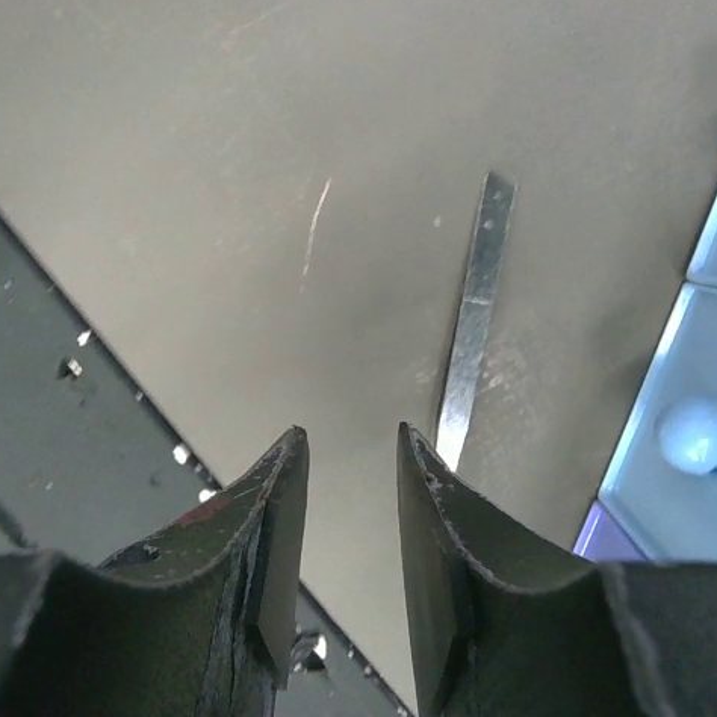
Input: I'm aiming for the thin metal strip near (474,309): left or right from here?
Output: right
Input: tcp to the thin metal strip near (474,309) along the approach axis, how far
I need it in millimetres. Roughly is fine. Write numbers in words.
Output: forty-three millimetres
